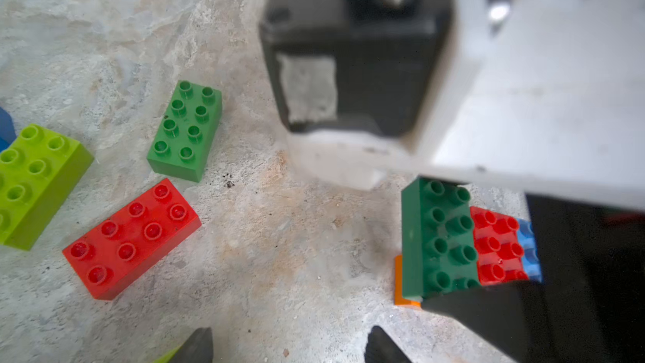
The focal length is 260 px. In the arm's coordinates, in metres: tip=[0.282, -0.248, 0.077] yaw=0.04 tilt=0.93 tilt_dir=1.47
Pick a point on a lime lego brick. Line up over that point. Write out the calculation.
Lime lego brick: pixel (5, 211)
Spot straight below the gripper: (270, 329)
Offset right in the image ≈ -0.142 m
Offset up in the image ≈ 0.053 m
Image right, in the arm's axes = (cos(yaw), sin(yaw)) = (cos(0.04), sin(0.04)) = (0.999, 0.040)
Image up, in the arm's axes = (-sin(yaw), cos(yaw)) = (-0.040, 0.999)
Move = offset right * image right + offset up * image up = -0.142 * (0.999, 0.040) + 0.053 * (-0.040, 0.999) = (-0.144, 0.047) m
Target = tip + move = (0.282, -0.248) + (-0.144, 0.047) = (0.138, -0.201) m
Distance to move = sqrt((-0.144)^2 + 0.047^2) = 0.151 m
Lined up before moving (within 0.02 m)? 0.151 >= 0.02, so no
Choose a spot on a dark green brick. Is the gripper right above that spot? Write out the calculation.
Dark green brick: pixel (440, 255)
Spot straight below the gripper: (270, 329)
Offset right in the image ≈ 0.073 m
Offset up in the image ≈ 0.030 m
Image right, in the arm's axes = (cos(yaw), sin(yaw)) = (cos(0.04), sin(0.04)) = (0.999, 0.040)
Image up, in the arm's axes = (-sin(yaw), cos(yaw)) = (-0.040, 0.999)
Move = offset right * image right + offset up * image up = 0.073 * (0.999, 0.040) + 0.030 * (-0.040, 0.999) = (0.072, 0.033) m
Target = tip + move = (0.282, -0.248) + (0.072, 0.033) = (0.354, -0.215) m
Distance to move = sqrt(0.072^2 + 0.033^2) = 0.079 m
Lined up (within 0.02 m)? 0.079 >= 0.02, so no
